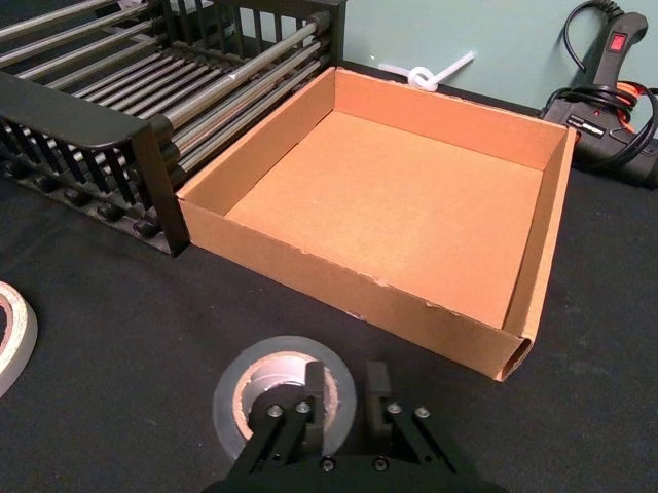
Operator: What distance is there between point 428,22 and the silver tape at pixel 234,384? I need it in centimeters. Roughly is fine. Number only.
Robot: 38
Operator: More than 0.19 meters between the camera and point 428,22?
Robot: Yes
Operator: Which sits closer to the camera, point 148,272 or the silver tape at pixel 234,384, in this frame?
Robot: silver tape at pixel 234,384
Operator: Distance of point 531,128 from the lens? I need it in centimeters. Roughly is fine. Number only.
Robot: 30
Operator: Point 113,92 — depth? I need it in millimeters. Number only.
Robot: 375
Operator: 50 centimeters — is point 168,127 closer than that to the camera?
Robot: Yes
